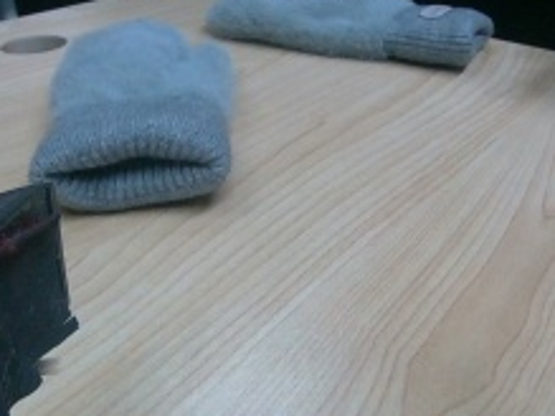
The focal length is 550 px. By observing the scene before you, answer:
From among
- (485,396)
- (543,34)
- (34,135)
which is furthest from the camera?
(543,34)

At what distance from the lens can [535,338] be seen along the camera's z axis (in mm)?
176

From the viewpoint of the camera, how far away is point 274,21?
0.41 m

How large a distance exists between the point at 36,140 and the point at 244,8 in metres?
0.21

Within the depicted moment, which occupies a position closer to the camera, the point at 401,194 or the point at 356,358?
the point at 356,358

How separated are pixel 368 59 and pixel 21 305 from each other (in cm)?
36.1

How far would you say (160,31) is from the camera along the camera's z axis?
34.6 centimetres

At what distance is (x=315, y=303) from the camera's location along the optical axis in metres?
0.19

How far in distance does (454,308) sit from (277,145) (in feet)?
0.44

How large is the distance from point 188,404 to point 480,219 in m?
0.14

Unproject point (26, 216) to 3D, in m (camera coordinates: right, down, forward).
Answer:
(-0.036, 0.001, 0.078)

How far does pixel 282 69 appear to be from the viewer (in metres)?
0.38

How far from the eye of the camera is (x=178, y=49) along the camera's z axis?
324 mm

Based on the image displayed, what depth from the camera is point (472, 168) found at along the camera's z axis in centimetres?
26.9

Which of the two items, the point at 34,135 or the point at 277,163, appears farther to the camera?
the point at 34,135

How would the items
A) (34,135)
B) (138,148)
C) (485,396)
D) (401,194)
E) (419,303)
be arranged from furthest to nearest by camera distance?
(34,135) → (401,194) → (138,148) → (419,303) → (485,396)

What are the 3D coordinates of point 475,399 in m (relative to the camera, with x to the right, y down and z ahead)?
(0.056, 0.054, 0.156)

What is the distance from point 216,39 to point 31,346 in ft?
1.30

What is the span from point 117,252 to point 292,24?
259 mm

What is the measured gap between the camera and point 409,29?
380 millimetres

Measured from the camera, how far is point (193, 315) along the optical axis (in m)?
0.18

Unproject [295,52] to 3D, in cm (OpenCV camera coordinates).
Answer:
(1.4, -11.9, 41.5)

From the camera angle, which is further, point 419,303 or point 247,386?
point 419,303
